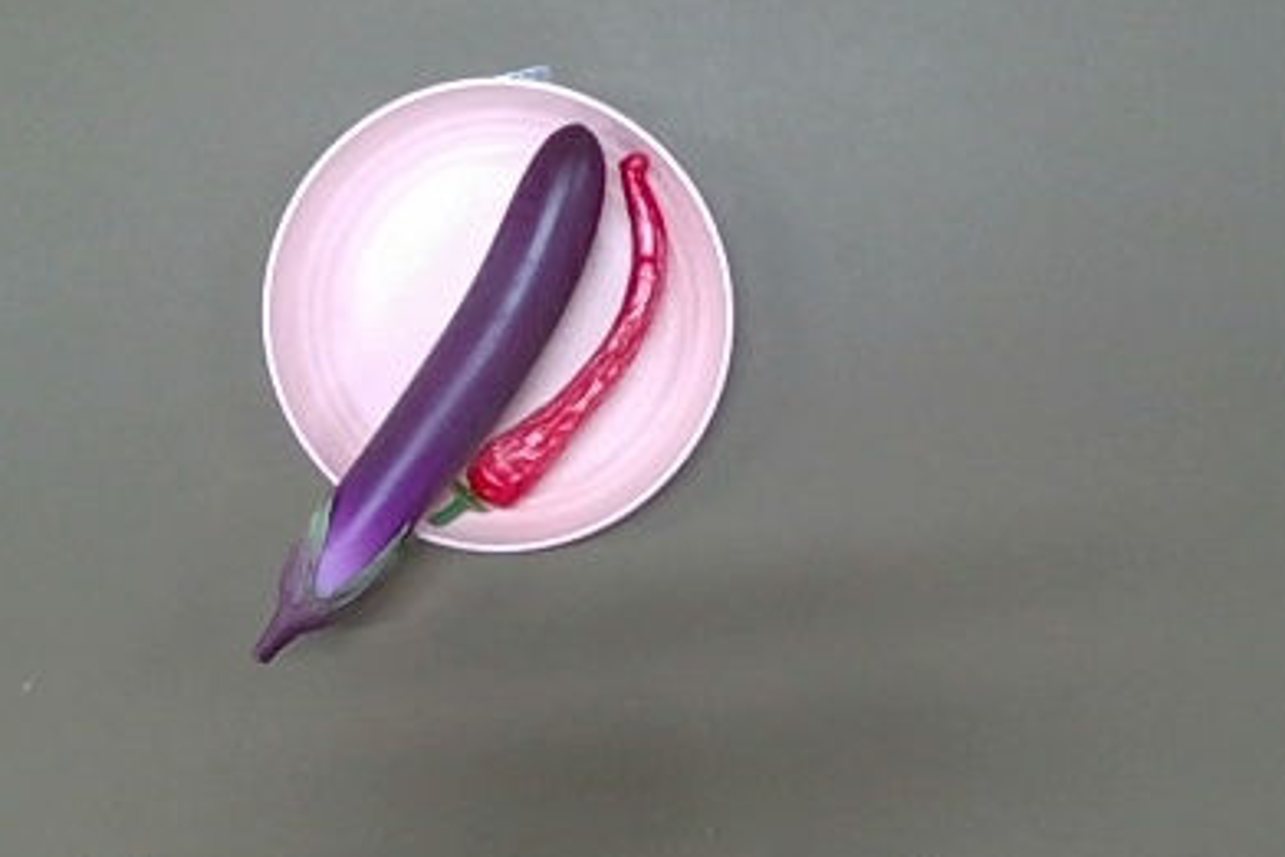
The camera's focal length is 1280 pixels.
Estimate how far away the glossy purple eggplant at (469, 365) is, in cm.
53.0
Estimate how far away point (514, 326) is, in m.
0.513
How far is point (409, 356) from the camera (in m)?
0.552
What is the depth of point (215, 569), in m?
0.571
